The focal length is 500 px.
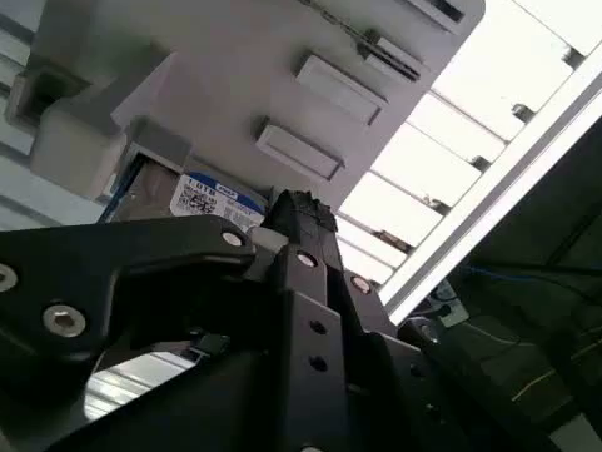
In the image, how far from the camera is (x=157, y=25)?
286 millimetres

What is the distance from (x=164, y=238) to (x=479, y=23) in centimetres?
27.0

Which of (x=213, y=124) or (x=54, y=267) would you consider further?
(x=213, y=124)

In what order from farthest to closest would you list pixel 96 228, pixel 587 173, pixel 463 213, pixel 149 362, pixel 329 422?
pixel 587 173 → pixel 149 362 → pixel 463 213 → pixel 96 228 → pixel 329 422

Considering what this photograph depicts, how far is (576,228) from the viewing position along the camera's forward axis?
1.323 meters

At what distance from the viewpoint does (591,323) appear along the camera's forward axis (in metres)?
1.469

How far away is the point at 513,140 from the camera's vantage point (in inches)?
13.43

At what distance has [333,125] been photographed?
319mm

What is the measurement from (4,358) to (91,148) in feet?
0.426

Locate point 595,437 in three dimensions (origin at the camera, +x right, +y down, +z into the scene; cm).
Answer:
(91.3, 65.8, 155.7)

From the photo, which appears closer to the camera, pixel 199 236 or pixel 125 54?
pixel 199 236

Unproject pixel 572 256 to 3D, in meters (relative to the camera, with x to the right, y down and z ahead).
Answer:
(0.722, 0.081, 1.361)

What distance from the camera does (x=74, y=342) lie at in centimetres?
6.5

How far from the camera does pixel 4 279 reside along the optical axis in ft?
0.227

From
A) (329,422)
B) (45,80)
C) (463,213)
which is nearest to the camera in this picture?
(329,422)

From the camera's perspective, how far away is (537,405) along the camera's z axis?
167.0cm

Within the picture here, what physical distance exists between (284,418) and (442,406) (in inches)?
1.39

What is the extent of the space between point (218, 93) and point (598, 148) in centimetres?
119.5

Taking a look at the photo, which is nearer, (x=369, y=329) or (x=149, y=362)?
(x=369, y=329)

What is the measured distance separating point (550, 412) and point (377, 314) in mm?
1863

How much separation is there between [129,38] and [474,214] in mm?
260

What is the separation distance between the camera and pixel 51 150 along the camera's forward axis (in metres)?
0.178

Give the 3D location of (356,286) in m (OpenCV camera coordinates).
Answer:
(0.014, 0.016, 0.130)
